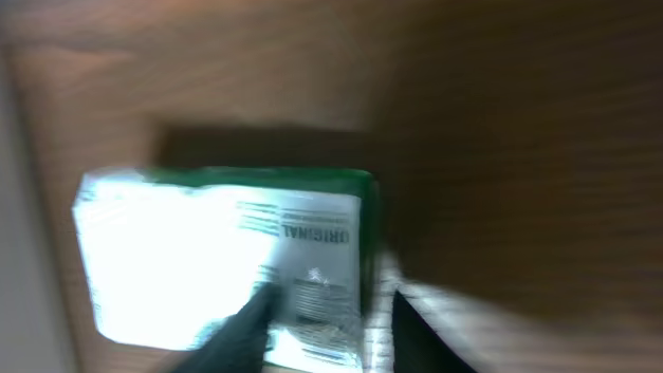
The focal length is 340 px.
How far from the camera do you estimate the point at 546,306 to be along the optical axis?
0.318ft

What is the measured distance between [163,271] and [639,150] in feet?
0.433

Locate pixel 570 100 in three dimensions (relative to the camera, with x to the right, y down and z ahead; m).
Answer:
(0.059, -0.021, 0.085)

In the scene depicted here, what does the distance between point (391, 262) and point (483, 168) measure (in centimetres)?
3.9

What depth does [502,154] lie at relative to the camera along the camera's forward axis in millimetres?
92

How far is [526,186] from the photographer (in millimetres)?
92

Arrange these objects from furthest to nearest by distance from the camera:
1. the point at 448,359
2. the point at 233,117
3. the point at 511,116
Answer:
the point at 233,117, the point at 511,116, the point at 448,359

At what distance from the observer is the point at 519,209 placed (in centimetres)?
9.3

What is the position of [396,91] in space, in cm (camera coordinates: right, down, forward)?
(1.8, -2.7, 9.7)

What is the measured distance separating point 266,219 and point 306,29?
0.188 ft

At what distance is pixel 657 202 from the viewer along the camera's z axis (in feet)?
0.276

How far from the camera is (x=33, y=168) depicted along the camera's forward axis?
14.9 centimetres

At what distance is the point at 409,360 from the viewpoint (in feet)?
0.218

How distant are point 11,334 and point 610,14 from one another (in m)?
0.236

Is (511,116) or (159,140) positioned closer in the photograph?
(511,116)

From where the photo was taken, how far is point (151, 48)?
4.65 inches

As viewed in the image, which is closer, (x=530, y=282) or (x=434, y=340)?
(x=434, y=340)

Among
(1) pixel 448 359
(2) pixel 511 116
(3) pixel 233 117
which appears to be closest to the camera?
(1) pixel 448 359

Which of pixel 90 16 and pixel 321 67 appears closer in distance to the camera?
pixel 321 67

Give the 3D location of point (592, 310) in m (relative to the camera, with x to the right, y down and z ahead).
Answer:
(0.071, 0.034, 0.093)

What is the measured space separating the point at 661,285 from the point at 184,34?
0.509 ft

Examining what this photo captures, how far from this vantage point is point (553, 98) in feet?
0.282

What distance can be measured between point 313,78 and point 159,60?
5.8 centimetres
